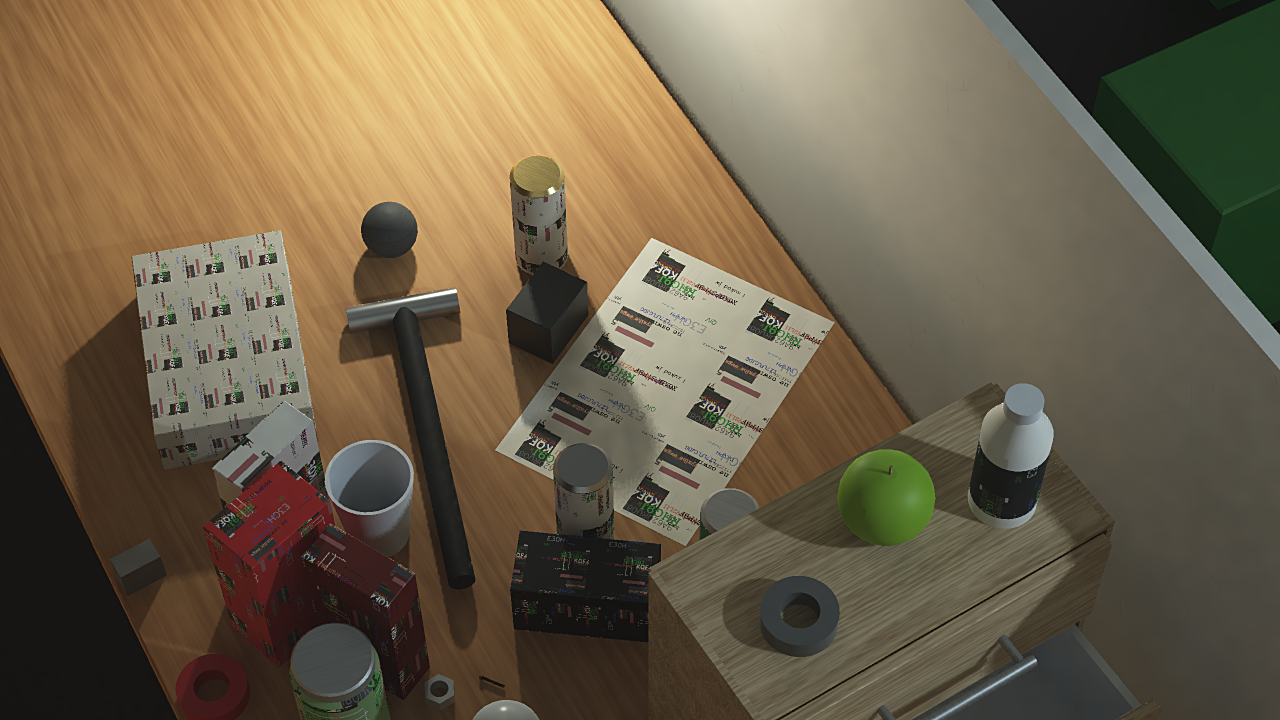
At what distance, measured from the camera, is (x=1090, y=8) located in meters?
3.69

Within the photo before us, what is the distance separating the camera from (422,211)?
2485mm

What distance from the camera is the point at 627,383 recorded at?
7.750 ft

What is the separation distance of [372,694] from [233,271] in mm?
517

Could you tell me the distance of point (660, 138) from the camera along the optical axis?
2.54 meters

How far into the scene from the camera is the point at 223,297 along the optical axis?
2349 mm

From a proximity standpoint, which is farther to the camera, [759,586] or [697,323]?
[697,323]

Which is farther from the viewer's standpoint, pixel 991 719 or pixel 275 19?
pixel 275 19

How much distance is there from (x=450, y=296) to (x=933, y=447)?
59.3 centimetres

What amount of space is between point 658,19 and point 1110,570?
87.1 cm

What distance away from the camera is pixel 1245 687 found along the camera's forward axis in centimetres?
211.1

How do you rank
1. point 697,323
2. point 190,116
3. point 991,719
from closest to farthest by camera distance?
1. point 991,719
2. point 697,323
3. point 190,116

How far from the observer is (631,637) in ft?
7.20

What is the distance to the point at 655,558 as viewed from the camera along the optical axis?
2.16 meters

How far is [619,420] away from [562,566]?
22.3cm

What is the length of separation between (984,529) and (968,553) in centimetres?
2.7

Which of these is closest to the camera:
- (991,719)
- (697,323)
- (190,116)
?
(991,719)

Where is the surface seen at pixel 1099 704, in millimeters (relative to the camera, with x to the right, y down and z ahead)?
(398, 298, 2101)

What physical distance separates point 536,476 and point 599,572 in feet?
0.58

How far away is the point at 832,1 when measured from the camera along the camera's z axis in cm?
230.6

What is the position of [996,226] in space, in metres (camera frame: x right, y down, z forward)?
(0.321, -0.120, 2.184)

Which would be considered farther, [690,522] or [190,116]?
[190,116]

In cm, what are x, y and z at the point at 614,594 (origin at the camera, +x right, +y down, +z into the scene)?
(-2.3, 20.7, 214.3)
